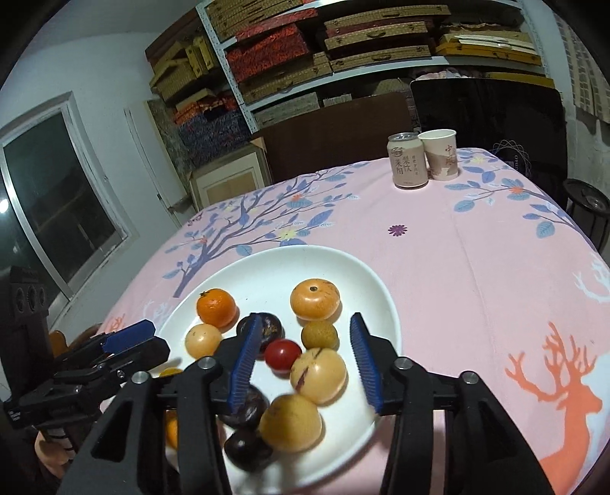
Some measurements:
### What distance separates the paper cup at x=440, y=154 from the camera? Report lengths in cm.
32.3 cm

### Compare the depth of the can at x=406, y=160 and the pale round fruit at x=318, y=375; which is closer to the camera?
the pale round fruit

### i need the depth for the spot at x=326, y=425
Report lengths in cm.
13.5 cm

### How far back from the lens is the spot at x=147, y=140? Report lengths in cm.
116.6 cm

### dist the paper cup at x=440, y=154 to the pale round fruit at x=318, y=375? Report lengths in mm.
383 mm

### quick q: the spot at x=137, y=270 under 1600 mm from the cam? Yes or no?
yes

